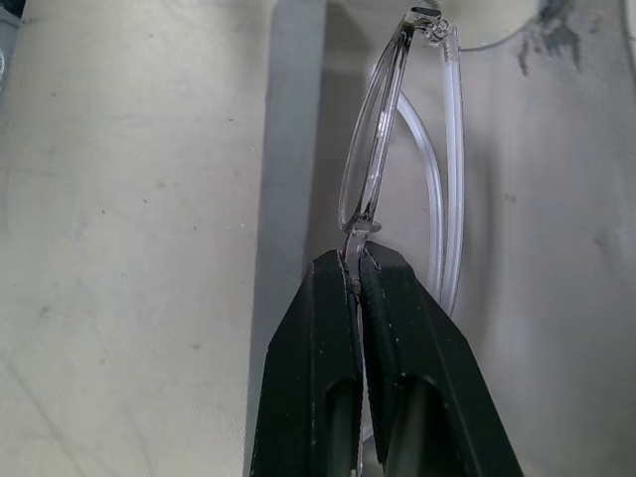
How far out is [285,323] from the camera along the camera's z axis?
7.1cm

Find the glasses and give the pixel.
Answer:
(372, 190)

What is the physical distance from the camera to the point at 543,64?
14.6 centimetres

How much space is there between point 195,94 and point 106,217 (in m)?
0.06

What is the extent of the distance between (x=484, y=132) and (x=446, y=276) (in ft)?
0.21

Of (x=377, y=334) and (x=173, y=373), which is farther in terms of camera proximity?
(x=173, y=373)

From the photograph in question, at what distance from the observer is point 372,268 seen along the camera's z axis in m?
0.08

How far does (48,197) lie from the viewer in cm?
15.1

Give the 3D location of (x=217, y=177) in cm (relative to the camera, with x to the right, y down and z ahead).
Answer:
(-3.5, -2.2, 14.4)

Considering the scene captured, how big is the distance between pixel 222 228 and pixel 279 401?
8.8 cm

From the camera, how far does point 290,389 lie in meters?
0.06

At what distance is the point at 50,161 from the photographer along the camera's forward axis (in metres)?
0.15

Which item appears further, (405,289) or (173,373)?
(173,373)

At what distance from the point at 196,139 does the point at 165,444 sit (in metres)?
0.11

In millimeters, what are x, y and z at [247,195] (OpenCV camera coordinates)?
(-23, -15, 138)

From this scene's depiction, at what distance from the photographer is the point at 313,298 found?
73 millimetres

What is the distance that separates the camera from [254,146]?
5.57 inches

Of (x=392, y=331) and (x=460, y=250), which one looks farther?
(x=460, y=250)
